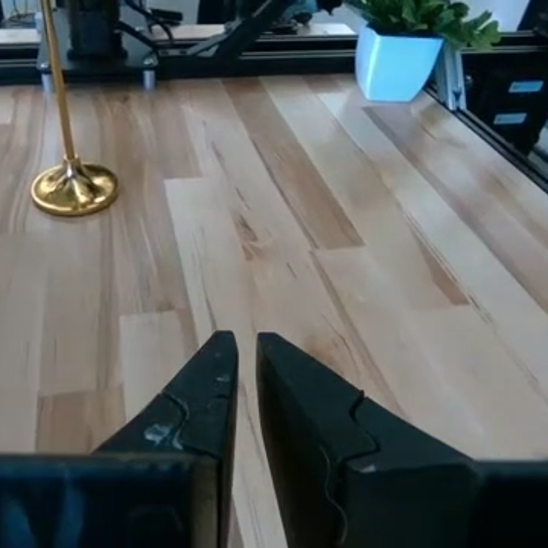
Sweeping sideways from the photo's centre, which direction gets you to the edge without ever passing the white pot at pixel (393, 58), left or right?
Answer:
left
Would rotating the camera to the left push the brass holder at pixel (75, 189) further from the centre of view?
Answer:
no
